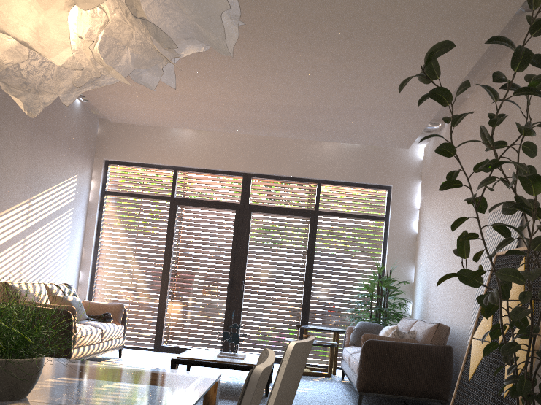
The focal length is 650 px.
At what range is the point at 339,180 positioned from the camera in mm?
10125

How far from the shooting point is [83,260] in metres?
10.1

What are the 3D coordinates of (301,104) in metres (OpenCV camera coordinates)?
(0.38, -1.21, 8.11)

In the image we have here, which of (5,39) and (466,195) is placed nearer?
(5,39)

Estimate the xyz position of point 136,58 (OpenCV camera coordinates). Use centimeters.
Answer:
(-41, -44, 202)

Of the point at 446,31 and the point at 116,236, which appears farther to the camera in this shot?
the point at 116,236

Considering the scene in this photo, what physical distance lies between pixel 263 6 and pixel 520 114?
94.5 inches

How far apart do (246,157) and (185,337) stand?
9.72 feet

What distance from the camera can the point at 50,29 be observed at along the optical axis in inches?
64.5

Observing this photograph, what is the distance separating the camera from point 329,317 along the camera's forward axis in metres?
9.96

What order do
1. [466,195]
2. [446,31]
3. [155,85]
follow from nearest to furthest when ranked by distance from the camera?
[155,85] < [446,31] < [466,195]

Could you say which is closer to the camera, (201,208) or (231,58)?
(231,58)

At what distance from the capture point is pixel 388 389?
6.37 meters

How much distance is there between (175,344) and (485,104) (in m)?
5.87

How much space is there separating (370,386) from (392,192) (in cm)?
427

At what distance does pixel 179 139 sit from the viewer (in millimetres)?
10276

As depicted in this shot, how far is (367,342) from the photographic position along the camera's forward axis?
6.46 meters

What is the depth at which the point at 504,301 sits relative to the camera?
16.6ft

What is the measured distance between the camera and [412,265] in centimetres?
986

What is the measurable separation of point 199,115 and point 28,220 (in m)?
2.68

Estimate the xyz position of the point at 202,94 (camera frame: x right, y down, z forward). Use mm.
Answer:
(-840, -1335, 8114)

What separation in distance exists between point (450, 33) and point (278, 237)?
5165 millimetres

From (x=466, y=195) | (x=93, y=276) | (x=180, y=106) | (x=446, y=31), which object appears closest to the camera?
(x=446, y=31)
